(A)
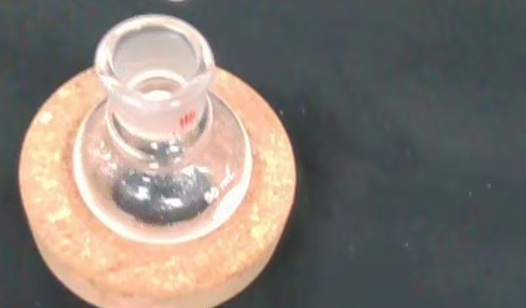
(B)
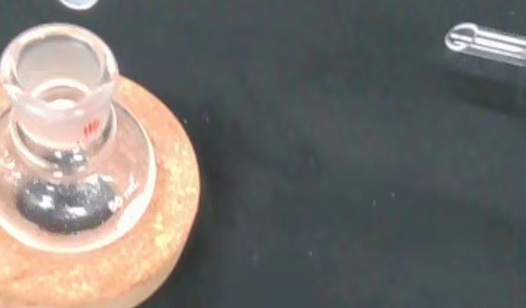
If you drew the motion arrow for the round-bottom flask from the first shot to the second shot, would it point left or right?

left

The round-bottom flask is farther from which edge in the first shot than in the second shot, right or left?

left

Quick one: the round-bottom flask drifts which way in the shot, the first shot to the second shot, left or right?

left

